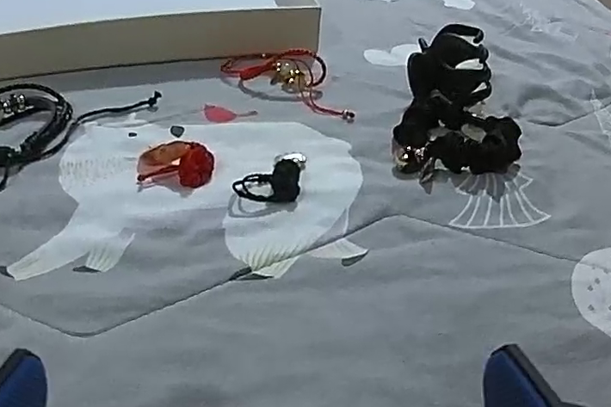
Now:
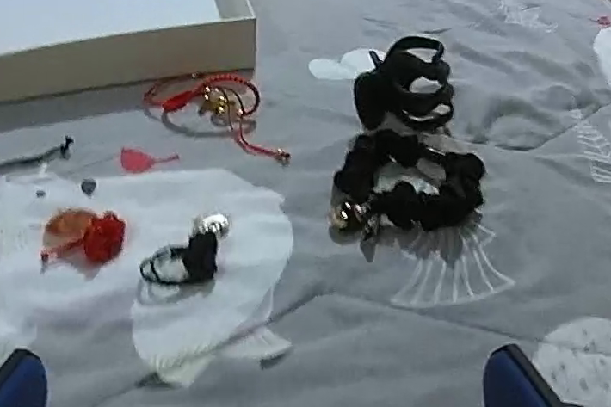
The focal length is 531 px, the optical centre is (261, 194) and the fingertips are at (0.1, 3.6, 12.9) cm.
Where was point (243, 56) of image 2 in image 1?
[308, 39]
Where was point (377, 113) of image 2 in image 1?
[426, 89]
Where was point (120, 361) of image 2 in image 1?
[214, 259]
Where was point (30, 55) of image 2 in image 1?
[115, 25]
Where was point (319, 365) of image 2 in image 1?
[392, 266]
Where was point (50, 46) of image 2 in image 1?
[133, 18]
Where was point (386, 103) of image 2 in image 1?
[434, 81]
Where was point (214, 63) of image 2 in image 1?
[283, 45]
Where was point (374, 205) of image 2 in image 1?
[430, 149]
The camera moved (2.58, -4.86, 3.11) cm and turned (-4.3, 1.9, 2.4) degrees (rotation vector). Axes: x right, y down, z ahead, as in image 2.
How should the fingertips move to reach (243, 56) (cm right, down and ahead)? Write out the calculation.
Same point in image 1: (308, 39)
Lens distortion: small
Without the rotation = (308, 39) rotated by (4.3, -1.9, -2.4) degrees = (284, -6)
Shift in y = -6 - 56 = -62 px
Pixels from centre = -6 - 194 = -200 px
Depth = (focal length × move down - pixels from centre × move ahead) / shift = (531 × (-4.86) - (-200) × 3.11) / (-62) = (-2580.66 - (-622)) / (-62) = -1958.66 / (-62) = 31.6 cm
Right of the camera ≈ -1.1 cm
Down from the camera ≈ -8.4 cm
From the fingertips = (right, down, depth) - fingertips = (-1.1, -8.4, 31.6) - (0.1, 3.6, 12.9) = (-1.2, -12.0, 18.7) cm
Between the fingers? no
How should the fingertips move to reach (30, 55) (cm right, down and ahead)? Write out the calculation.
Same point in image 1: (115, 25)
Lens distortion: large, but it mostly cancels out here
Without the rotation = (115, 25) rotated by (4.3, -1.9, -2.4) degrees = (84, -15)
Shift in y = -15 - 55 = -70 px
Pixels from centre = -15 - 194 = -209 px
Depth = (focal length × move down - pixels from centre × move ahead) / shift = (531 × (-4.86) - (-209) × 3.11) / (-70) = (-2580.66 - (-649.99)) / (-70) = -1930.67 / (-70) = 27.6 cm
Right of the camera ≈ -13.2 cm
Down from the camera ≈ -8.0 cm
From the fingertips = (right, down, depth) - fingertips = (-13.2, -8.0, 27.6) - (0.1, 3.6, 12.9) = (-13.3, -11.6, 14.7) cm
Between the fingers? no
